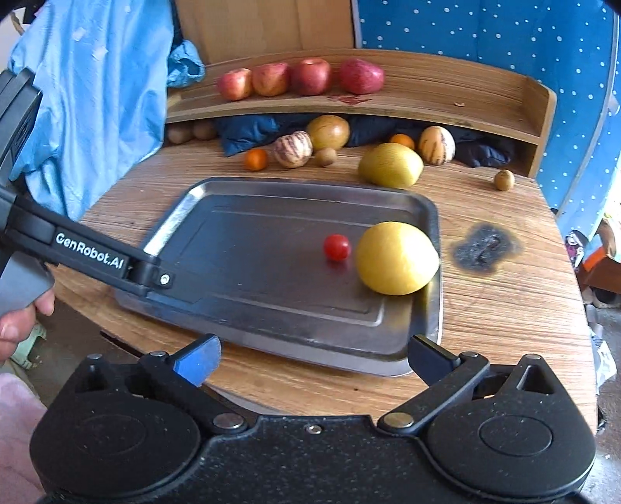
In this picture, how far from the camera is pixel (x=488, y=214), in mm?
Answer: Around 278 mm.
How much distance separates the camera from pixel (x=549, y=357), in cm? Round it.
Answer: Around 17 cm.
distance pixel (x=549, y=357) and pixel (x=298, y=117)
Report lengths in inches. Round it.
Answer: Around 17 in.
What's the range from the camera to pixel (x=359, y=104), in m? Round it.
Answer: Around 0.35 m.
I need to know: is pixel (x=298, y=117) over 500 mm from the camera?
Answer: No.
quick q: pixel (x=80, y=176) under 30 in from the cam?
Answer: Yes.
